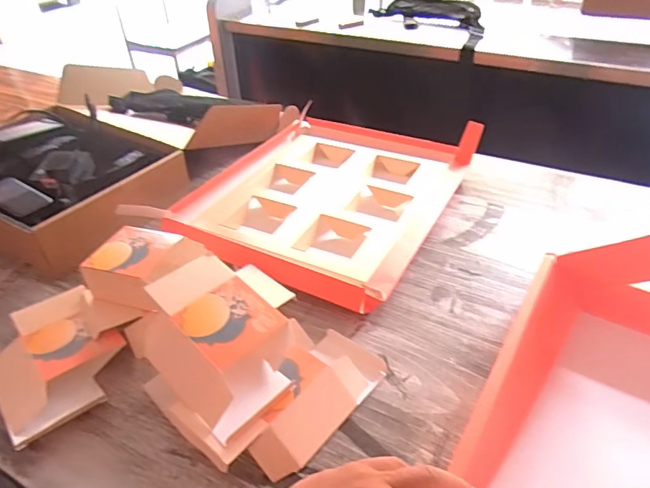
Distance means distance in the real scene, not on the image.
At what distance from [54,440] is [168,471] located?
4.86 inches

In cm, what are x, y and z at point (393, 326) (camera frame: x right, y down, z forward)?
(8.1, 9.8, 56.1)

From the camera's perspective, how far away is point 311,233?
2.247ft

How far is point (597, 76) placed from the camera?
3.434 ft

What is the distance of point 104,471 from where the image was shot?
1.418ft

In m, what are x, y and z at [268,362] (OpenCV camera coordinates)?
(-0.055, 0.116, 0.461)

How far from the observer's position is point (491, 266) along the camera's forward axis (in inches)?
25.18

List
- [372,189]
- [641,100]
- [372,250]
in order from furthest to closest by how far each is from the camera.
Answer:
[641,100]
[372,189]
[372,250]

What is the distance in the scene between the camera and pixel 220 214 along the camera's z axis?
28.54 inches

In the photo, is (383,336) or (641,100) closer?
(383,336)

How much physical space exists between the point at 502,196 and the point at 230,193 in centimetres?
44.8

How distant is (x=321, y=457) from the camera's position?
0.44m

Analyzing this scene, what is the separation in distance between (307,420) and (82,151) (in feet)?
2.06

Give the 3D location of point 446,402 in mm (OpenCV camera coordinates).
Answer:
(124, 162, 478)

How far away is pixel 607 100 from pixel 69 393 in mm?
1172

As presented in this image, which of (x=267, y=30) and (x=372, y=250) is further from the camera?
(x=267, y=30)

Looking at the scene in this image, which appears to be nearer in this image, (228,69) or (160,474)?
(160,474)

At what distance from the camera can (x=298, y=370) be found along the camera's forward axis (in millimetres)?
466

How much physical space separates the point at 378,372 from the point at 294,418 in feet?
0.36

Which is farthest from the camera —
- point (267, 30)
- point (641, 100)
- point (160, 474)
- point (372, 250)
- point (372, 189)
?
point (267, 30)

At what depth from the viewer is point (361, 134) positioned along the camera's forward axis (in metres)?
0.91

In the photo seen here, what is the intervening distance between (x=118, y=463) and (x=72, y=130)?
2.162 feet

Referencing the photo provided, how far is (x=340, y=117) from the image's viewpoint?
81.44 inches
